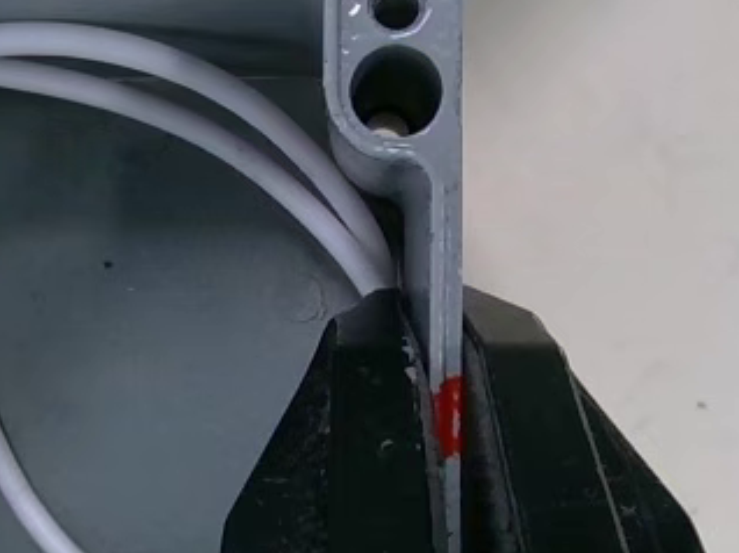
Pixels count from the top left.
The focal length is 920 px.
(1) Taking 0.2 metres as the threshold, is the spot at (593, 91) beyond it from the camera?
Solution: No
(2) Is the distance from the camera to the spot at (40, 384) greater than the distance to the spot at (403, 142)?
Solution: Yes
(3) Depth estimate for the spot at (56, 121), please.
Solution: 0.112 metres
